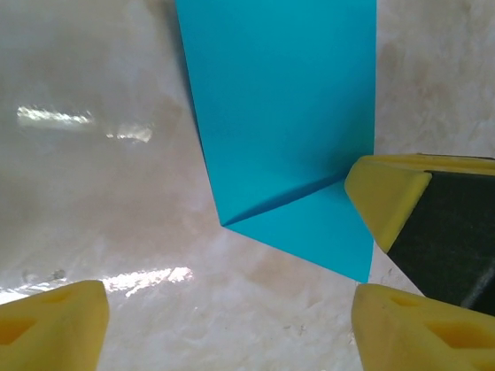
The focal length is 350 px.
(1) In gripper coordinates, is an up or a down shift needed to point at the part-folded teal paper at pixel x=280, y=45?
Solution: Up.
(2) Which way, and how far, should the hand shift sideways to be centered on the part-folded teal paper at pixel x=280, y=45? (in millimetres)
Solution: 21 mm right.
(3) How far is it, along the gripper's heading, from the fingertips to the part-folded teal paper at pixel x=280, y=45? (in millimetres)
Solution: Around 87 mm.
